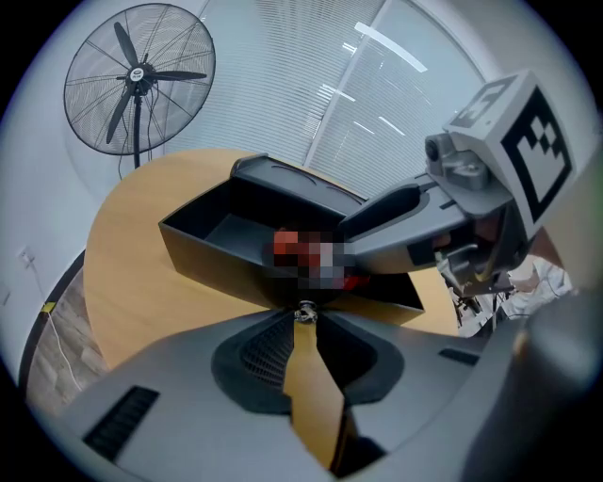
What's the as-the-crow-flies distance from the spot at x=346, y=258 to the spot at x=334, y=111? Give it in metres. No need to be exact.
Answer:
0.99m
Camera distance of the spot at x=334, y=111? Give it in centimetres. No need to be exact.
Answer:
67cm
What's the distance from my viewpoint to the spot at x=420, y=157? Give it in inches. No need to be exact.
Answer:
32in
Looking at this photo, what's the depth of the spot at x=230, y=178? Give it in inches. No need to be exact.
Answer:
6in
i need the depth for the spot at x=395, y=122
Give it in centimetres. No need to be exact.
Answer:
68cm
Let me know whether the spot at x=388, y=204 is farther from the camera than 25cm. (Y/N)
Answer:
N
